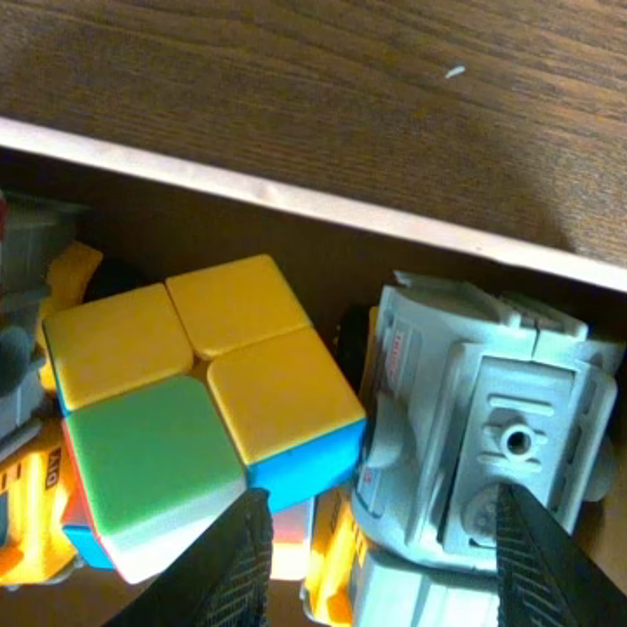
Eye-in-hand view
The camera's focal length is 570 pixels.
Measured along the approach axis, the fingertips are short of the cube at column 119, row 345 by 0.040 m.
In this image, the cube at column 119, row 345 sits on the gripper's left.
